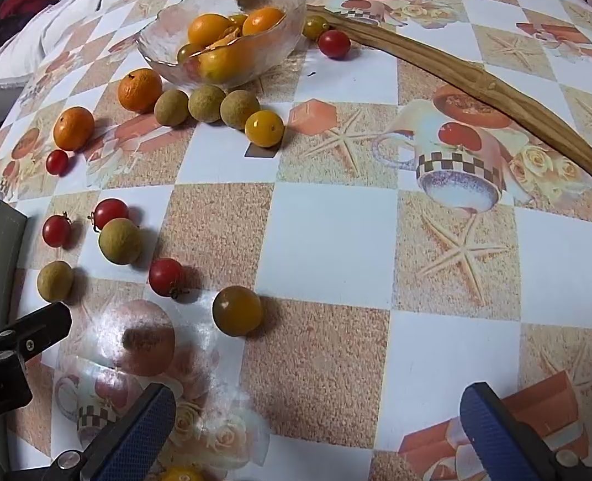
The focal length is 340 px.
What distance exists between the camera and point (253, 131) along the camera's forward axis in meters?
0.185

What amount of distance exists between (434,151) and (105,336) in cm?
21.4

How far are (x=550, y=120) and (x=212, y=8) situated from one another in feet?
0.908

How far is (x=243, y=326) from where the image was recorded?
0.142 metres

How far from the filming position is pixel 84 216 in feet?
0.685

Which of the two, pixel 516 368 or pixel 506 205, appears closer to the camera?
pixel 516 368

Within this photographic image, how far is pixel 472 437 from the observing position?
8.6cm

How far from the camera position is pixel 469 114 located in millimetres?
182

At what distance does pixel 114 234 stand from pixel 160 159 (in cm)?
6.8

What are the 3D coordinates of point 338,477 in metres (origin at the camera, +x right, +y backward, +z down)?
(0.017, -0.121, 0.102)

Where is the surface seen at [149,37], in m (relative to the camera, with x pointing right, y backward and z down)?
(-0.113, -0.210, -0.159)

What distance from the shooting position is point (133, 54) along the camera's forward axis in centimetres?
28.7

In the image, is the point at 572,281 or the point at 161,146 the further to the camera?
the point at 161,146

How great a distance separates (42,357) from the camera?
0.173m

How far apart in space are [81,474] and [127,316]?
0.410 ft

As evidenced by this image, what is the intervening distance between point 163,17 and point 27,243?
0.694 ft

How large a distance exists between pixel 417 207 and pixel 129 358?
17.1 cm

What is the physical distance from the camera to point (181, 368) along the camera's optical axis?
6.05 inches

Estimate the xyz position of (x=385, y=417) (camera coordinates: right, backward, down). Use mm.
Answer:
(38, -128, 75)

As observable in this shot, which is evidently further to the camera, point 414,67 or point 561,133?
point 414,67

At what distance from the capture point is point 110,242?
0.539ft
